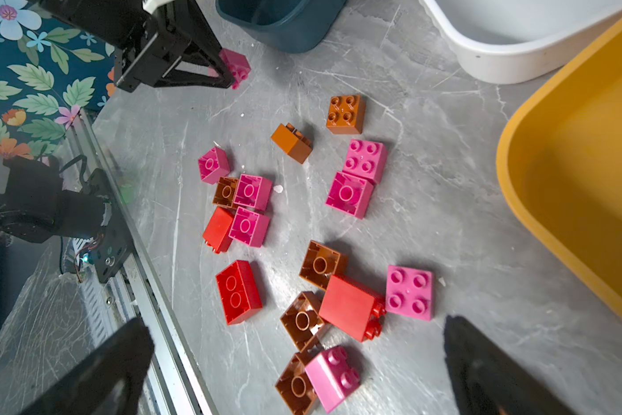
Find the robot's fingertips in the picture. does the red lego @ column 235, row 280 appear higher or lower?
Higher.
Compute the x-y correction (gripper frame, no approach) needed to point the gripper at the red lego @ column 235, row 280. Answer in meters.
Left 0.056 meters / down 0.144 meters.
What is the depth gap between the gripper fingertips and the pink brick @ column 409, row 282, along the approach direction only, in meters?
0.101 meters.
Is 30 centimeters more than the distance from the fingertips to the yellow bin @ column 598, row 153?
Yes.
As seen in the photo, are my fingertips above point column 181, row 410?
Yes.
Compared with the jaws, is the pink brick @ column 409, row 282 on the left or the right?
Right.
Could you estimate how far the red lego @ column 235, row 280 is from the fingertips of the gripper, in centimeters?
22.1 centimeters.
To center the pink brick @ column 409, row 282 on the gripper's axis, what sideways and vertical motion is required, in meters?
Right 0.086 meters / down 0.085 meters.
